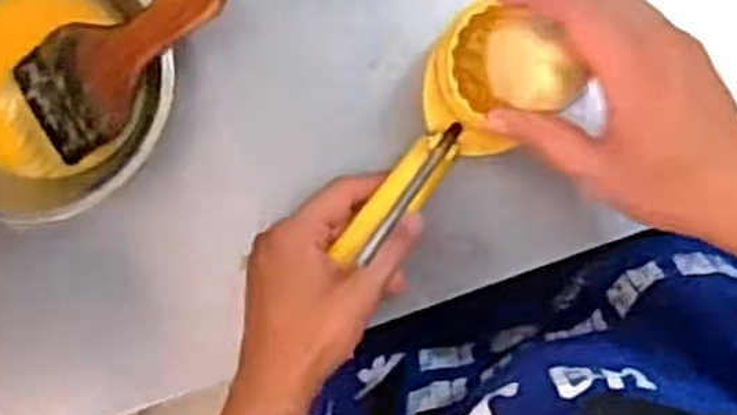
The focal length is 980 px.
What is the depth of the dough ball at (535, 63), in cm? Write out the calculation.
Opposite edges: (483, 71), (587, 72)
Physical size: about 5.1 cm
Apparent size = sqrt((587 - 483)^2 + (72 - 71)^2) = 104 px
Depth = focal length * physical size / apparent size = 980 * 5.1 / 104 = 48.1 cm
